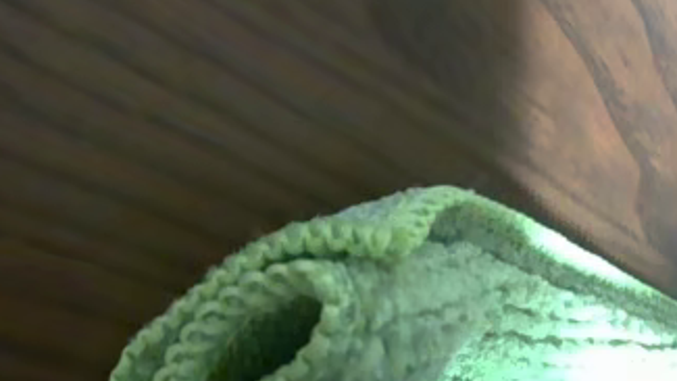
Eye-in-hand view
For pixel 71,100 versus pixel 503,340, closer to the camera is pixel 71,100.
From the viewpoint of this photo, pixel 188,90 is 7.0cm away.
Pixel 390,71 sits 8.6cm from the camera.
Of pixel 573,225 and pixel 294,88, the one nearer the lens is pixel 294,88.
